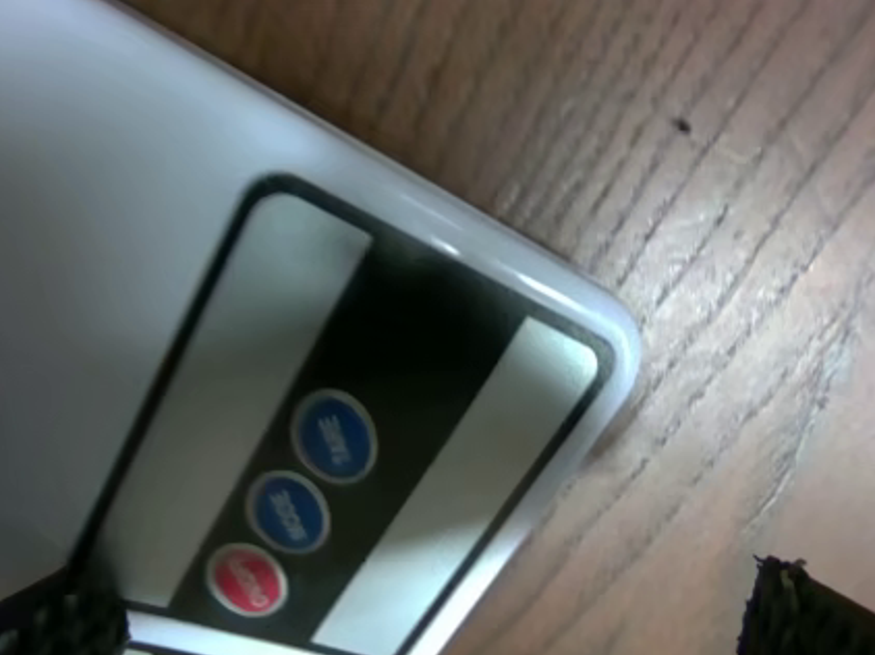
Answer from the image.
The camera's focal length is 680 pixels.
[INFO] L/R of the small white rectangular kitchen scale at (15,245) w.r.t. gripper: Left.
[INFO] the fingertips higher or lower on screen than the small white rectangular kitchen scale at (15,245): Lower.
